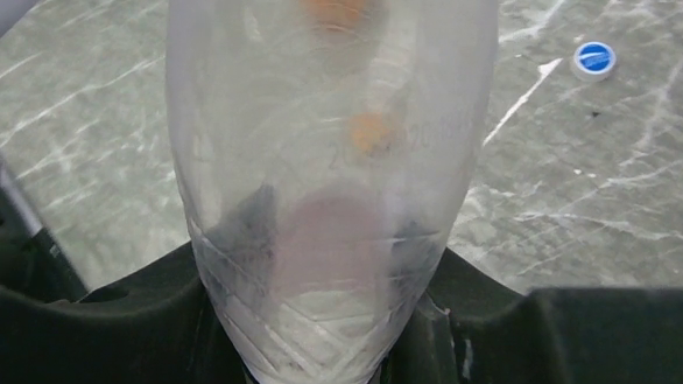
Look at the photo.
the white cap near (595, 58) z-depth: 16 inches
